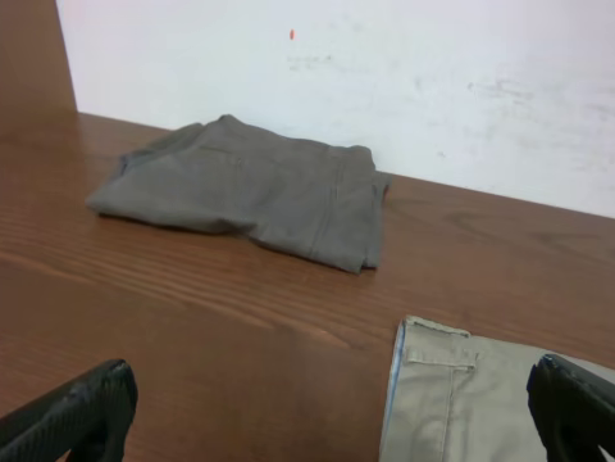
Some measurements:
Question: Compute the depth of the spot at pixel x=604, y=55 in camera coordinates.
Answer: 458 millimetres

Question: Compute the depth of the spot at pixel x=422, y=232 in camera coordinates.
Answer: 470 millimetres

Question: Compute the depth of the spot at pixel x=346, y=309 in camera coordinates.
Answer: 354 millimetres

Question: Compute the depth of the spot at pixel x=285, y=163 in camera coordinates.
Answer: 518 millimetres

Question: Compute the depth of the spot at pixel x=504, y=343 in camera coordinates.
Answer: 327 millimetres

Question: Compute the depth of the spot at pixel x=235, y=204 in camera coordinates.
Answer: 435 millimetres

